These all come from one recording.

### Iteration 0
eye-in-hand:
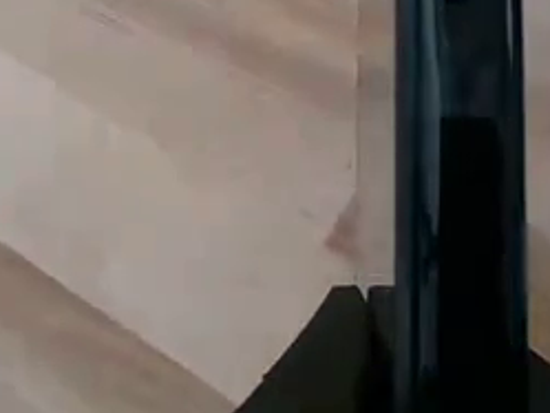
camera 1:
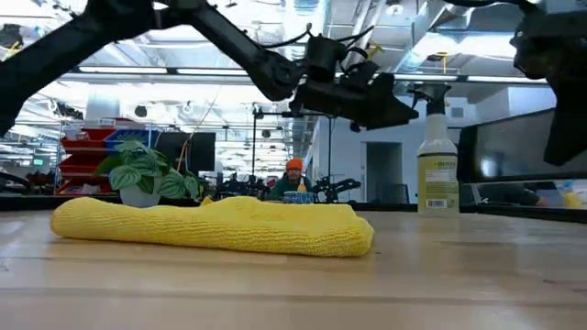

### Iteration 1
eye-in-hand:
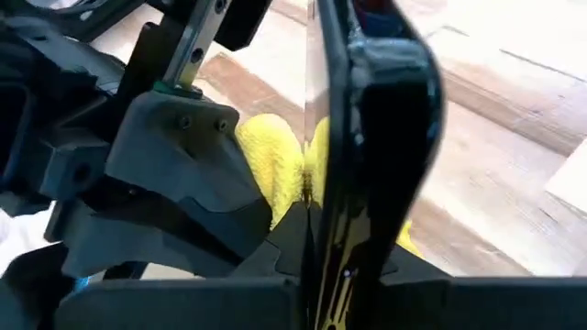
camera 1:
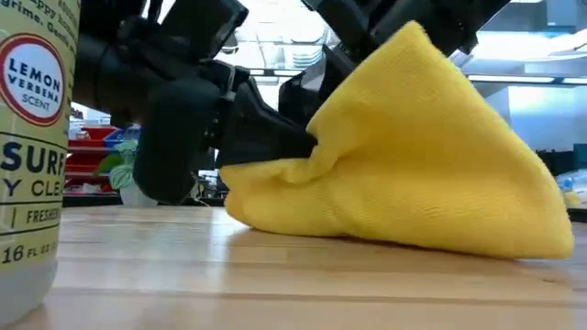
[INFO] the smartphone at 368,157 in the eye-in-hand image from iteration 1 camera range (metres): 0.044
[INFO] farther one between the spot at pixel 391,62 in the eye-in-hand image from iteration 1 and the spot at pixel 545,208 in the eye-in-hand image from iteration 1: spot at pixel 545,208 in the eye-in-hand image from iteration 1
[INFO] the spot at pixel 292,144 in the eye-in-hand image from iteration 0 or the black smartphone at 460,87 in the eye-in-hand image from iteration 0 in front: black smartphone at 460,87 in the eye-in-hand image from iteration 0
